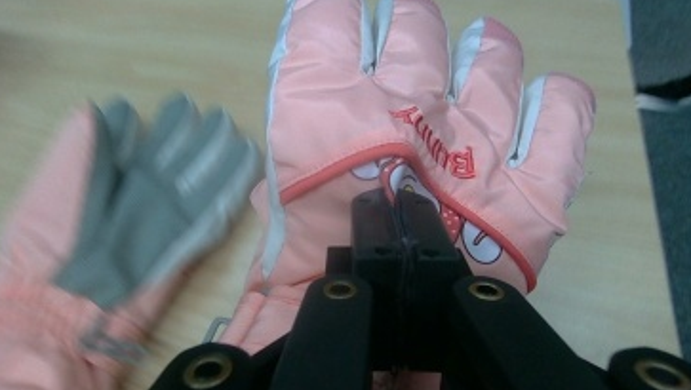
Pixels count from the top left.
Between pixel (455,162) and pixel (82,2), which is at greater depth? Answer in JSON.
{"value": "pixel (82,2)"}
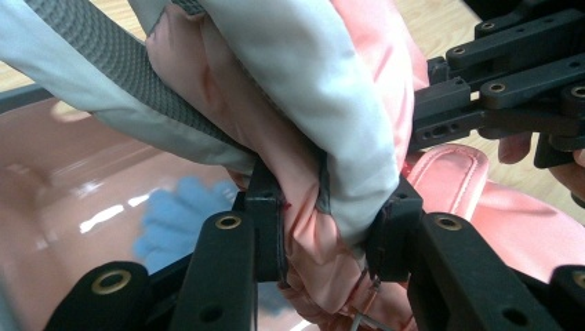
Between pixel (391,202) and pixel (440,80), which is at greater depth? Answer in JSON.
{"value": "pixel (440,80)"}
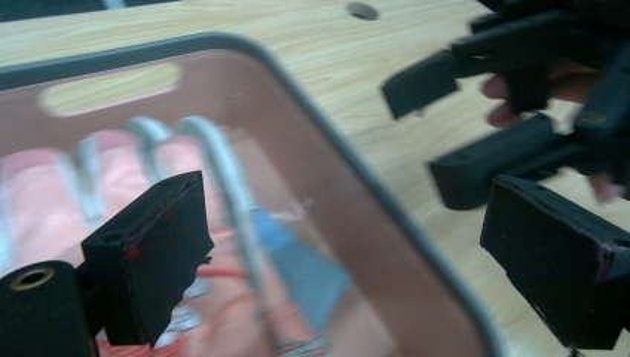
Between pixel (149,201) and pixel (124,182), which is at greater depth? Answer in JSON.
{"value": "pixel (124,182)"}
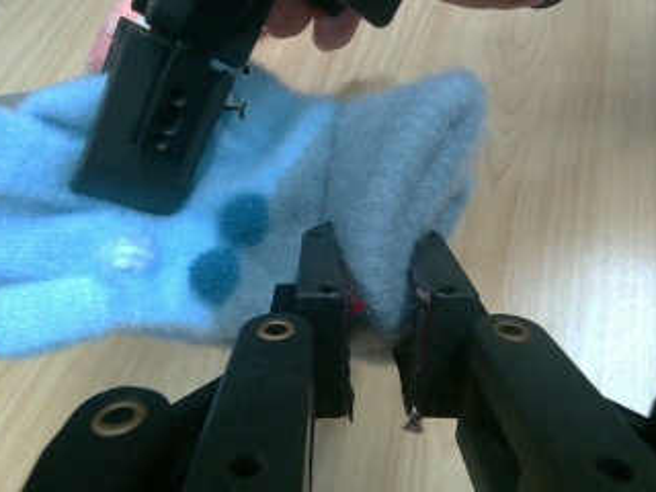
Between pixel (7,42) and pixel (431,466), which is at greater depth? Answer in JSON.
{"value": "pixel (7,42)"}
